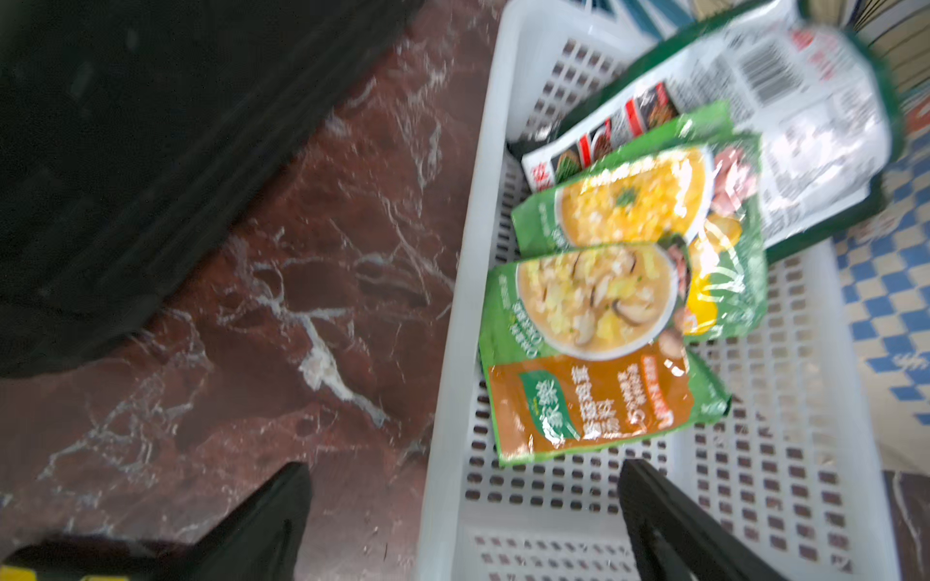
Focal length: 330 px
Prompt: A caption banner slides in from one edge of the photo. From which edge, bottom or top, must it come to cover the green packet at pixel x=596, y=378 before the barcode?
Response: bottom

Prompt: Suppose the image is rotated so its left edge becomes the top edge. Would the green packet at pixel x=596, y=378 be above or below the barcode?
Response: above

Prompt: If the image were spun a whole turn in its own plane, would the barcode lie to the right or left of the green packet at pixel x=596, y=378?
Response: right

